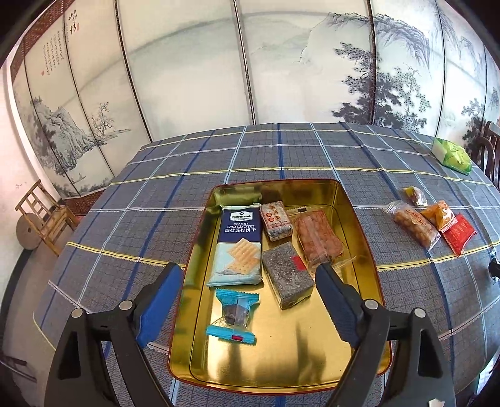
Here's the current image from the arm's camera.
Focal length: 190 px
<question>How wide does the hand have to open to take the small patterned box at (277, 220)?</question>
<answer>3.0 cm</answer>
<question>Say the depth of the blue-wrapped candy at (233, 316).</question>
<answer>15.5 cm</answer>
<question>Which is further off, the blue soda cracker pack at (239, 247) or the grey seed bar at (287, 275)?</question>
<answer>the blue soda cracker pack</answer>
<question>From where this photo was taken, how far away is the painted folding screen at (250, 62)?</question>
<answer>54.3 cm</answer>
